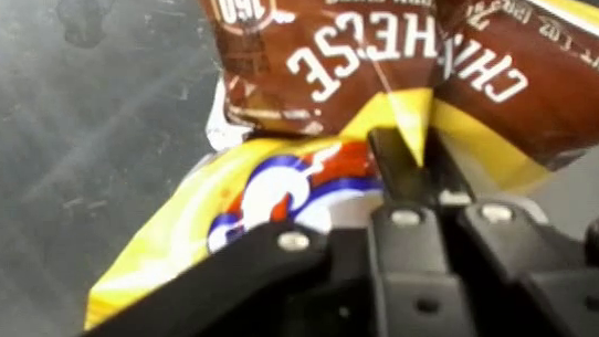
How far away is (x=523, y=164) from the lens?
0.17 metres

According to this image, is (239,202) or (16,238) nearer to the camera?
(239,202)

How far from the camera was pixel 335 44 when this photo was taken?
0.16m

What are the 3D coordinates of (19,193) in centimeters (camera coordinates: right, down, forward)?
(-11.9, 1.1, 33.9)

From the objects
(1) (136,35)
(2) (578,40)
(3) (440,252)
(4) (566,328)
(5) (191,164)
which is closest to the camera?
(4) (566,328)

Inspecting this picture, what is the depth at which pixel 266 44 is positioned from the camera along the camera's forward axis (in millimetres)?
168

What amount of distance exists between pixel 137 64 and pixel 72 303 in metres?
0.12

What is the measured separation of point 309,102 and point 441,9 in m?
0.03

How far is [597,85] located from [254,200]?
72mm

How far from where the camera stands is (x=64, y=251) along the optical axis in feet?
1.16

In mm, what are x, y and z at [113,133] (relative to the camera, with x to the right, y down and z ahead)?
(-77, -15, 329)

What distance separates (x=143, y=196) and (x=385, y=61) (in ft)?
0.67

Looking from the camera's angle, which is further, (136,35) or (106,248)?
(106,248)

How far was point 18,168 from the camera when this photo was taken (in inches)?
13.14

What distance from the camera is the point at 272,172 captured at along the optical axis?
167mm

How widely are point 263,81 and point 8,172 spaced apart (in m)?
0.20

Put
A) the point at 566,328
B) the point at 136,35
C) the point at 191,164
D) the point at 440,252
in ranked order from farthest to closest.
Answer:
the point at 191,164, the point at 136,35, the point at 440,252, the point at 566,328

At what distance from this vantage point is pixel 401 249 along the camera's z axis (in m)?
0.12

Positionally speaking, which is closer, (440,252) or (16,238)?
(440,252)

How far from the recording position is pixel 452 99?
0.557 feet

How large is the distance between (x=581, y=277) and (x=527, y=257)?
13 mm

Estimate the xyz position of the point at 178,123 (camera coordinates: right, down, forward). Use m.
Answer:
(-0.050, -0.019, 0.328)

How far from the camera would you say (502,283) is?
0.369 ft
